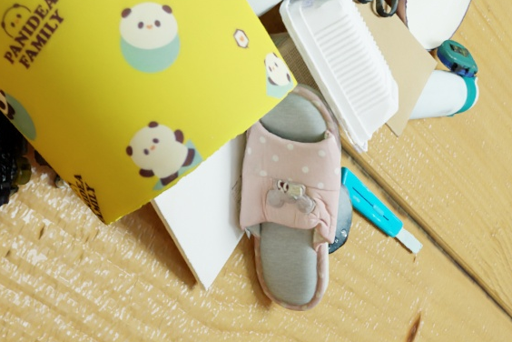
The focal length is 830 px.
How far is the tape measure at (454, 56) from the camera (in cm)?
114.7
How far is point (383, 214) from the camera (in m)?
1.079
